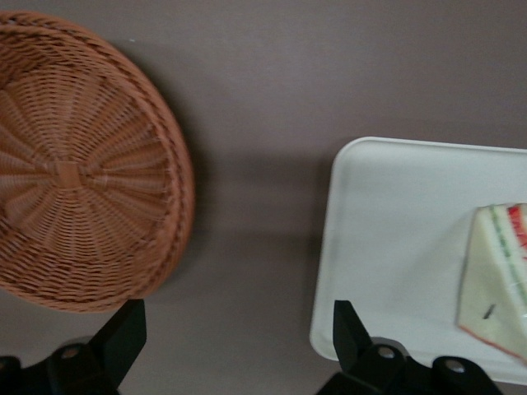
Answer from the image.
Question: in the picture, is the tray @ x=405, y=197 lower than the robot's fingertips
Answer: Nope

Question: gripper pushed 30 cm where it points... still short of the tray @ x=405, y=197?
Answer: Nope

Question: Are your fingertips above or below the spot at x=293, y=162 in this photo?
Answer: Below

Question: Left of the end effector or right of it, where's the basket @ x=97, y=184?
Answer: Left

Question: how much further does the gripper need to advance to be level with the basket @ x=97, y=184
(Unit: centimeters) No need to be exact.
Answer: 19 cm

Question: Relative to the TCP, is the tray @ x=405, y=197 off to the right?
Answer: Yep

